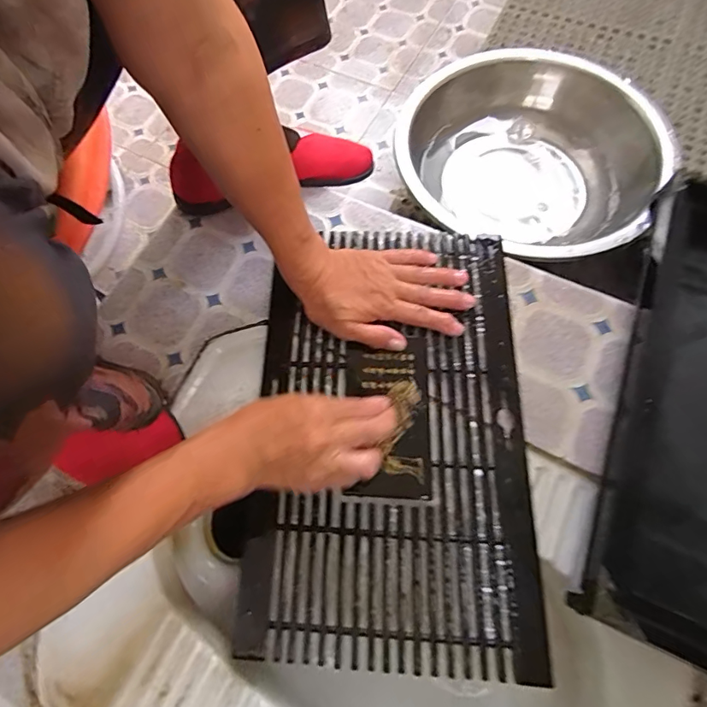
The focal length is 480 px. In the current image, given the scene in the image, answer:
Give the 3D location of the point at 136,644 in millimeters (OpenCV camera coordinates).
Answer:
(-182, 238, 415)

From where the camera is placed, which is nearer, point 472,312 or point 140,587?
point 140,587

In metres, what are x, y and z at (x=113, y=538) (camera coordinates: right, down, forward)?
(-0.156, 0.117, 0.313)

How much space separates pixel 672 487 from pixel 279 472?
1.085 feet

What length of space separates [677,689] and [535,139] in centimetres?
61.7

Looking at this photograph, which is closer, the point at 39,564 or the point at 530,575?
the point at 39,564

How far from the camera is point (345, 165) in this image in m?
0.573

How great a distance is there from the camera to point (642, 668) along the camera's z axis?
41.1cm

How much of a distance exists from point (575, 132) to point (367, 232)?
36.6cm

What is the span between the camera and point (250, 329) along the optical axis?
500mm

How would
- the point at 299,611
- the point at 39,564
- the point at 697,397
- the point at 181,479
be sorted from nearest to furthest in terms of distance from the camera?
the point at 39,564
the point at 181,479
the point at 299,611
the point at 697,397

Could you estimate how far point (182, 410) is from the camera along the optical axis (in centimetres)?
46.7

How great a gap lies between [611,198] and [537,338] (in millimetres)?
267

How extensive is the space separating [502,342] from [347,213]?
0.224 m

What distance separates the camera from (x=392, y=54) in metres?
0.784

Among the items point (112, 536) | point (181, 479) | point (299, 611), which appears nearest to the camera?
point (112, 536)

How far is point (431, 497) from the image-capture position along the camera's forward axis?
1.449 ft

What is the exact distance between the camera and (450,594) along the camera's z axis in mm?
417

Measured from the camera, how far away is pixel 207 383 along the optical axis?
0.480 metres

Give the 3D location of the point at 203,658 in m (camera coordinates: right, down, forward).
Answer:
(-0.125, 0.245, 0.413)

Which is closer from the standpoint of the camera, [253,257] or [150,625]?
[150,625]

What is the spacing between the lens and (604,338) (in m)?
0.494

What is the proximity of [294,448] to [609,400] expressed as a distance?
296 millimetres
